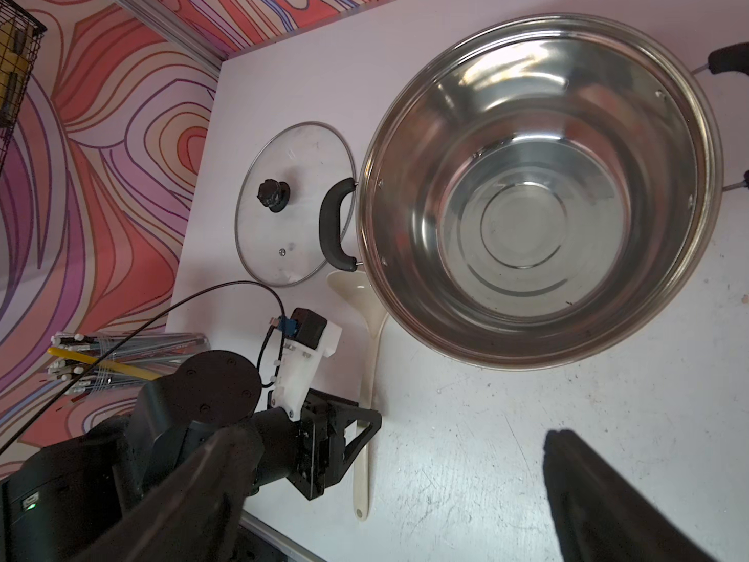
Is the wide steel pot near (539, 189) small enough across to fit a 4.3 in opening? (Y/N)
N

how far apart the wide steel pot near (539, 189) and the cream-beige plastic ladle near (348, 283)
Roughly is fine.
26 cm

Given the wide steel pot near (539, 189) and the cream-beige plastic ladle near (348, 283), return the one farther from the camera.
The cream-beige plastic ladle

